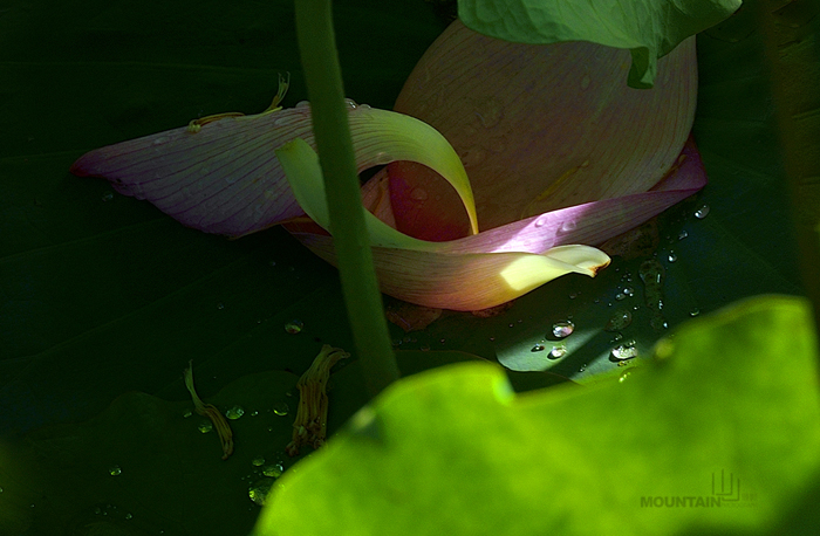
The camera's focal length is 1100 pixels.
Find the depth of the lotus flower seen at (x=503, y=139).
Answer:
29.1 cm
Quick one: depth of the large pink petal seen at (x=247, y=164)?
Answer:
27.0 cm
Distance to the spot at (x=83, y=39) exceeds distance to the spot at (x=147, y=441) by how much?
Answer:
5.2 cm
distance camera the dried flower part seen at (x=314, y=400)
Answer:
25.2 cm
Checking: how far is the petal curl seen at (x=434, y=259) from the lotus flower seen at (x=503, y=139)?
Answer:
5.3 cm
